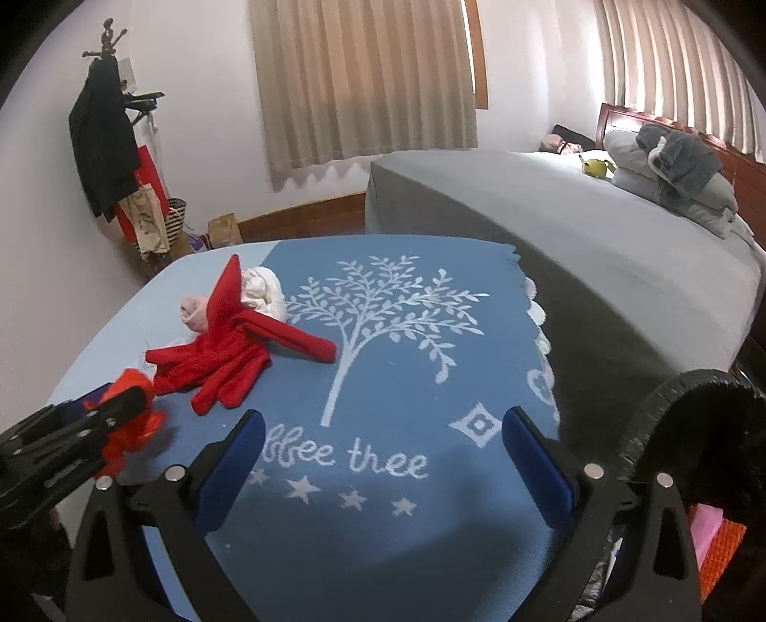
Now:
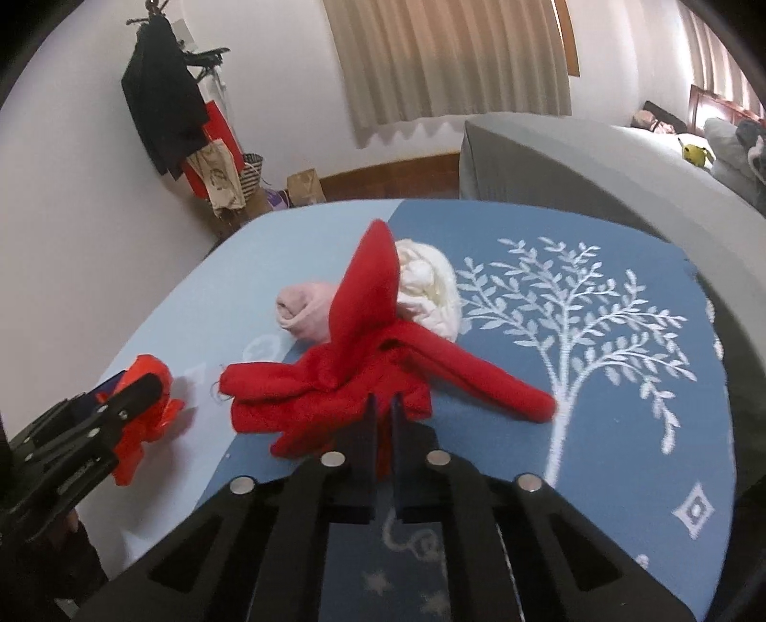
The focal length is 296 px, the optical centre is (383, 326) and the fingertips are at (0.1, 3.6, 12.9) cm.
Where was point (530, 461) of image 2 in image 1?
[319, 387]
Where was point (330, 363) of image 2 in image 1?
[209, 341]
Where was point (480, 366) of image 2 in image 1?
[286, 329]
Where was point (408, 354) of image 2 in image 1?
[245, 325]
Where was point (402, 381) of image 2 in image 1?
[244, 341]
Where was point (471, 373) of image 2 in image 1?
[280, 333]
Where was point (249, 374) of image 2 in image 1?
[164, 350]
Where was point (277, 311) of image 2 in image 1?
[181, 313]
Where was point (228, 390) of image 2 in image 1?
[151, 361]
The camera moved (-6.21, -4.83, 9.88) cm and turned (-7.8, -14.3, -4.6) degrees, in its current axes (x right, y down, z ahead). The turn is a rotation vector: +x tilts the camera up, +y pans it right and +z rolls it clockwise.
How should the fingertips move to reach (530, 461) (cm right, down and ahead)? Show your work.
Same point in image 1: (319, 387)
Lens distortion: too large to triangulate
Depth by eye ≈ 11.3 cm
Right of the camera ≈ 6.7 cm
Down from the camera ≈ 6.2 cm
Offset = (right, down, depth) - fingertips = (6.7, 6.2, 11.3) - (0.1, 3.6, 12.9) = (6.6, 2.6, -1.6) cm
Between the fingers? no
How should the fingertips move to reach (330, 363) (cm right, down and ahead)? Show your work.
Same point in image 1: (209, 341)
Lens distortion: large, but it mostly cancels out here
Without the rotation = (209, 341) rotated by (7.8, 14.3, 4.6) degrees = (298, 291)
Parallax in y = 291 - 363 = -72 px
Pixels from centre = 291 - 326 = -35 px
Depth = (focal length · move down - pixels from centre · move ahead) / parallax = (296 · (-4.83) - (-35) · 9.88) / (-72) = (-1429.68 - (-345.8)) / (-72) = -1083.88 / (-72) = 15.1 cm
Right of the camera = (x - centre x) · depth / focal length = (330 - 383) · 15.1 / 296 = -2.7 cm
Down from the camera = (y - centre y) · depth / focal length = (363 - 326) · 15.1 / 296 = 1.9 cm
Offset = (right, down, depth) - fingertips = (-2.7, 1.9, 15.1) - (0.1, 3.6, 12.9) = (-2.8, -1.7, 2.2) cm
Between the fingers? no
